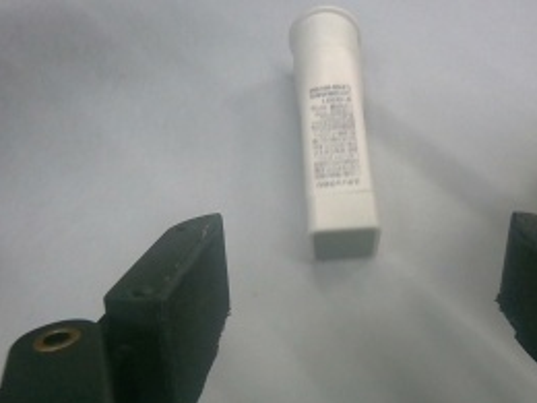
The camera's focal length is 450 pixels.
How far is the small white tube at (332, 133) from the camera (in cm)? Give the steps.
Real size ≈ 1.8 cm
Edges: (303, 136), (364, 130)
Size in the image = √((364 − 303)² + (136 − 130)²) = 61 px
Depth = focal length × real size / size in the image = 450 × 1.8 / 61 = 13.3 cm
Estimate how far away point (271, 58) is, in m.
0.181
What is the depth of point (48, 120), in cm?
16.5
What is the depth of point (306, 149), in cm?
13.2
